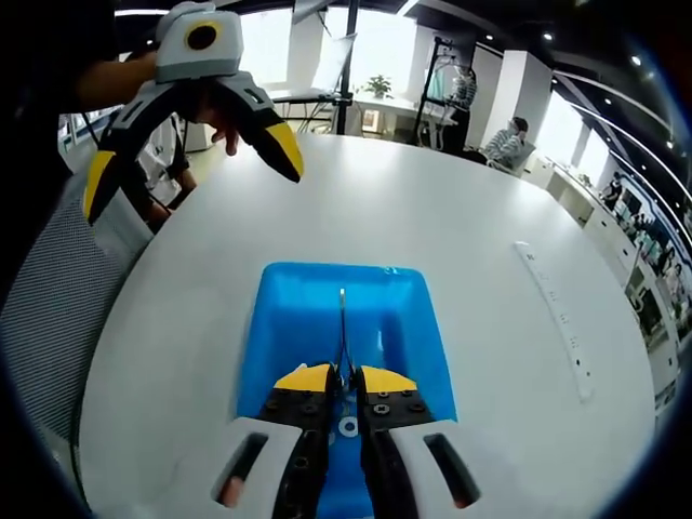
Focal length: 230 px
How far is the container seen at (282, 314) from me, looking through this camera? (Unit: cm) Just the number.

18.9

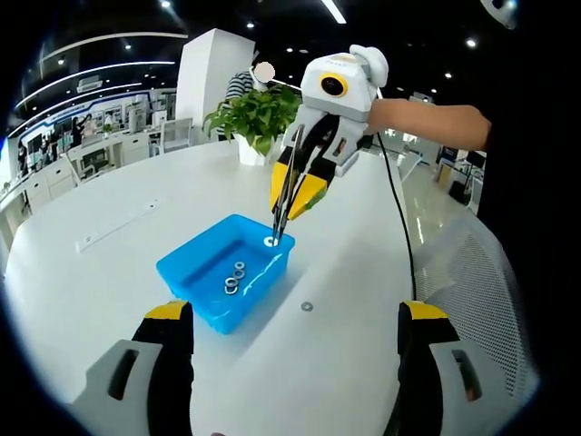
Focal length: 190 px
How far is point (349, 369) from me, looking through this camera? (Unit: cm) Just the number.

16.3

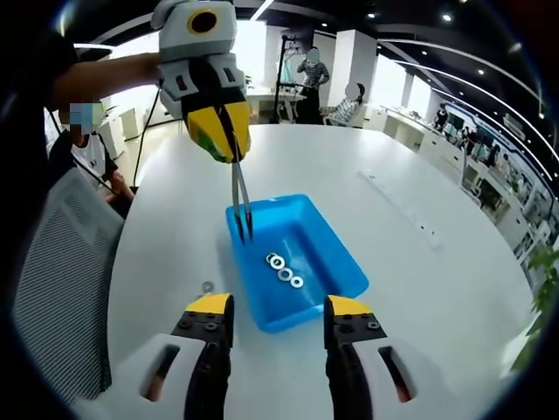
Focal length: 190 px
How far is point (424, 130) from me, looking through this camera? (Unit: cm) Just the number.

205.0

